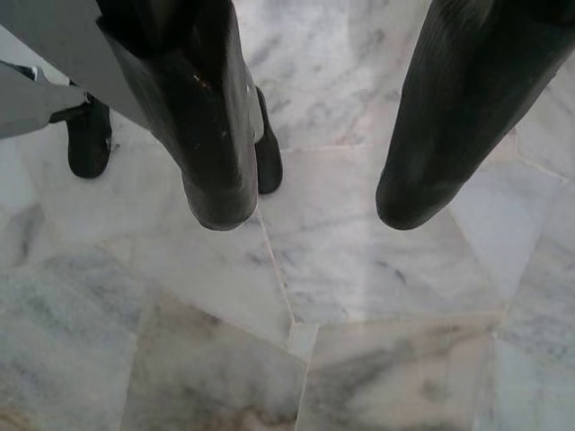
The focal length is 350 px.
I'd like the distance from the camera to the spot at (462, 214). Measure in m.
0.627 m
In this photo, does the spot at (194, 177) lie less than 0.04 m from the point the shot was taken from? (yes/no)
no
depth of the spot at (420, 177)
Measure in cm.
7.9 cm
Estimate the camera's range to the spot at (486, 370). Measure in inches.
24.9 in
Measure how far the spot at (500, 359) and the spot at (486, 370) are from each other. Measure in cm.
3.3 cm
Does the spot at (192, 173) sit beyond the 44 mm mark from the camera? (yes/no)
yes
